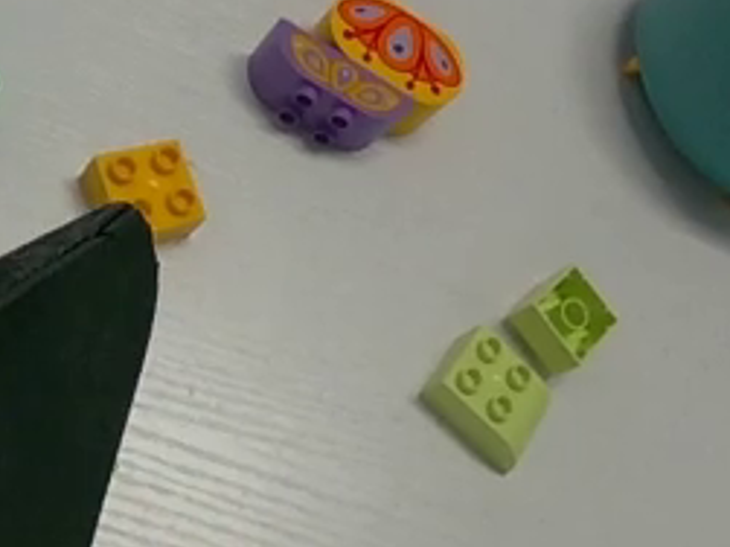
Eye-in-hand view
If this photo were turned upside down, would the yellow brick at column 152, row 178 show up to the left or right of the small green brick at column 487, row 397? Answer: right
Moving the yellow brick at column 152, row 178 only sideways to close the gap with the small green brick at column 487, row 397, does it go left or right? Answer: right
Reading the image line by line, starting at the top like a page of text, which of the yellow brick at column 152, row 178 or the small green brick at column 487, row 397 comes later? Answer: the small green brick
